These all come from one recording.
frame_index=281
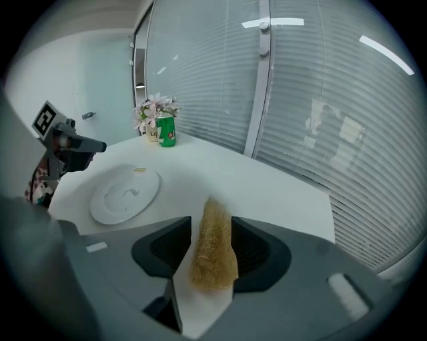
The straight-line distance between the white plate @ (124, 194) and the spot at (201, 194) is 16cm.
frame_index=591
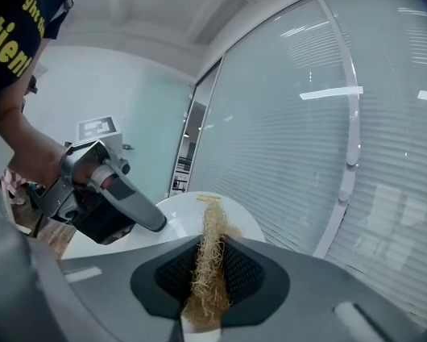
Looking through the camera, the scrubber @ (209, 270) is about 8cm away.
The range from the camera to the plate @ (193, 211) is 14cm.
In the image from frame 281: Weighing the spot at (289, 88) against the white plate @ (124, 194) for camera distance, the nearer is the white plate @ (124, 194).
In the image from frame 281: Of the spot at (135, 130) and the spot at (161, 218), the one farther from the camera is the spot at (135, 130).
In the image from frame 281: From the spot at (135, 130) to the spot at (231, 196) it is 212cm.
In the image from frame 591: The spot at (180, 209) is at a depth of 15cm.
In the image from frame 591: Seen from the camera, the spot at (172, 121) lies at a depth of 186cm.
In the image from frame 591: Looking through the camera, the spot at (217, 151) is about 84cm away.
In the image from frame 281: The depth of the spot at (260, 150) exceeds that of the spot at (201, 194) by 14cm.
